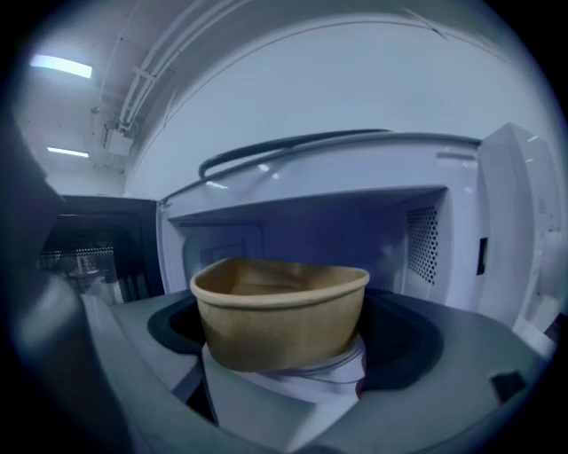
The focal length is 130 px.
The distance between the lens and the spot at pixel (280, 104) is 0.454 meters.
The spot at pixel (272, 199) appears at a camera distance of 0.100 meters.
Along the camera's viewing axis, the spot at pixel (294, 105) is 0.429 meters out.
The spot at pixel (288, 186) is at a depth of 0.094 meters.
